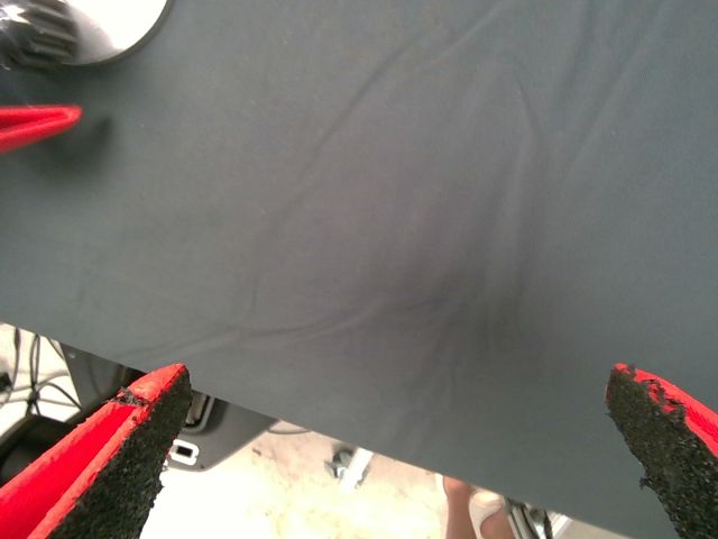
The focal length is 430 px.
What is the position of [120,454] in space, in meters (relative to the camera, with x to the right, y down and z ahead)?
(-0.039, 0.031, 0.068)

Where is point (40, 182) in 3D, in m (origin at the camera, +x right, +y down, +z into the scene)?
(-0.226, -0.056, 0.296)

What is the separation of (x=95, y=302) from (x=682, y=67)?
0.447 meters

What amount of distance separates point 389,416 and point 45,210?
305 mm

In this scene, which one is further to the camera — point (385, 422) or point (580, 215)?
point (385, 422)

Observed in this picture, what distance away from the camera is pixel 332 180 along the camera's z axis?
30.0 centimetres

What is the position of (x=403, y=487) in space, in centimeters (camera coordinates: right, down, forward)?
(13.3, 79.7, 152.1)

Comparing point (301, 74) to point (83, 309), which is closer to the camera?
point (301, 74)

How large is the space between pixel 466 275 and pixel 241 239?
0.168 meters

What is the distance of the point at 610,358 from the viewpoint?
0.351m

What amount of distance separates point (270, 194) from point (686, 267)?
1.043ft

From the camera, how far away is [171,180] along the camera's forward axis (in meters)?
0.297

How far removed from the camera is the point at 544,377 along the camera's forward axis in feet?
1.166

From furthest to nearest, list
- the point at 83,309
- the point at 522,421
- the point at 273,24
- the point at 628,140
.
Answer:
the point at 522,421 → the point at 83,309 → the point at 628,140 → the point at 273,24

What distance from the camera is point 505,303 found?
1.093ft

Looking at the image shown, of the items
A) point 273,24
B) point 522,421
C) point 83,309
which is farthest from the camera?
point 522,421

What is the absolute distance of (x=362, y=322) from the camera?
336mm

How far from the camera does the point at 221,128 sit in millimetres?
287

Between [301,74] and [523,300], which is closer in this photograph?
[301,74]

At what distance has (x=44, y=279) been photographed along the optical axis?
31.8 centimetres

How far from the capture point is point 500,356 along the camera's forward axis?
1.141 feet

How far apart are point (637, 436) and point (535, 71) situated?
257 millimetres

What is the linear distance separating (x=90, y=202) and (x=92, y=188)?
0.011 m
